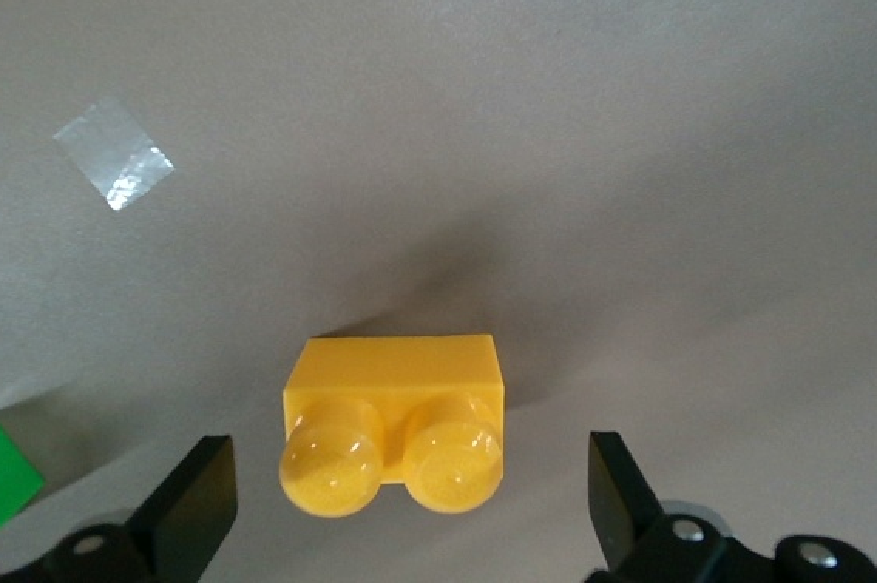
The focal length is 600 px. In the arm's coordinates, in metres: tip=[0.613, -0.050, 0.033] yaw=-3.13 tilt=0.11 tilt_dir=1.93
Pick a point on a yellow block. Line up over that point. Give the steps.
Yellow block: at (380, 409)
Spot straight below the gripper: (415, 445)
Offset right in the picture ≈ -0.010 m
Offset up in the picture ≈ 0.007 m
Picture right, in the arm's axes = (cos(yaw), sin(yaw)) = (cos(-3.13), sin(-3.13)) = (-1.000, -0.012)
Picture up, in the arm's axes = (-sin(yaw), cos(yaw)) = (0.012, -1.000)
Move = offset right × picture right + offset up × picture up = -0.010 × (-1.000, -0.012) + 0.007 × (0.012, -1.000) = (0.010, -0.007) m
Target = tip + move = (0.613, -0.050) + (0.010, -0.007) = (0.623, -0.057) m
Length of the move = √(0.010² + (-0.007)²) = 0.012 m
Lined up already (within 0.02 m)? 0.012 < 0.02, so yes
